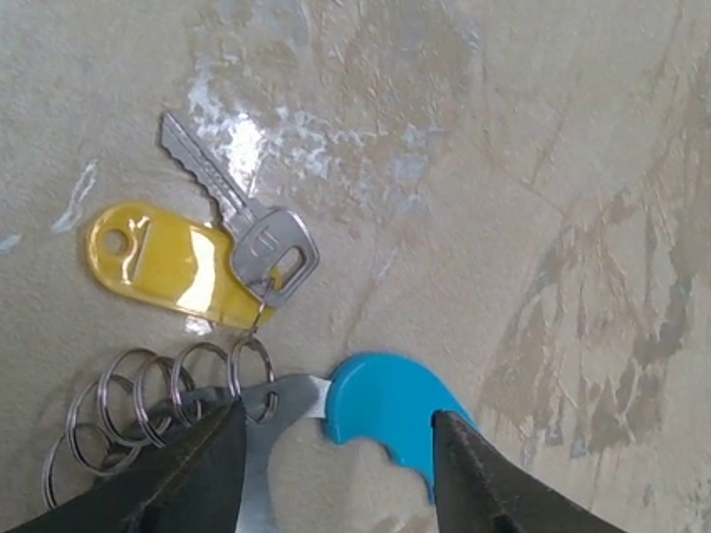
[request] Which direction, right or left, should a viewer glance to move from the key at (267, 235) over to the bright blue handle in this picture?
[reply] right
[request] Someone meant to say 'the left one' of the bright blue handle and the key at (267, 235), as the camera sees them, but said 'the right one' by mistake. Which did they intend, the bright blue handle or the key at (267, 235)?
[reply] the key
